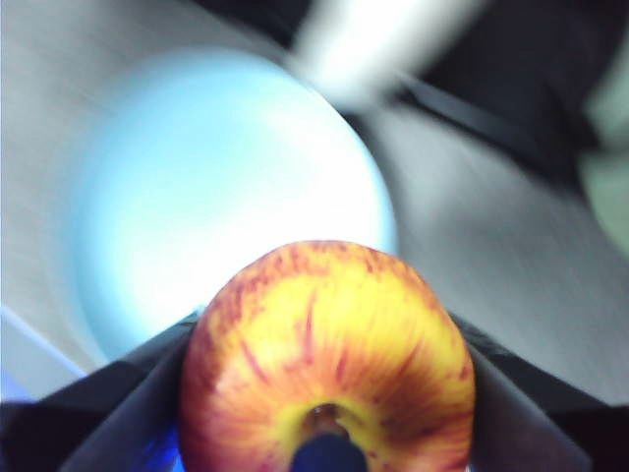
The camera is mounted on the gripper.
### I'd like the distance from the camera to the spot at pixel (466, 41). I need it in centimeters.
25.9 centimeters

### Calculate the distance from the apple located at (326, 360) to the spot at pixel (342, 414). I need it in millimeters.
13 millimeters

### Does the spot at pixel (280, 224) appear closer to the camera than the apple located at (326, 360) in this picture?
nope

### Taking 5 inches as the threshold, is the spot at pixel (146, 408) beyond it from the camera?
nope

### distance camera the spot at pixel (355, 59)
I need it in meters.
0.262 meters

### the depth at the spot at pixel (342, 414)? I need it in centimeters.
9.0 centimeters

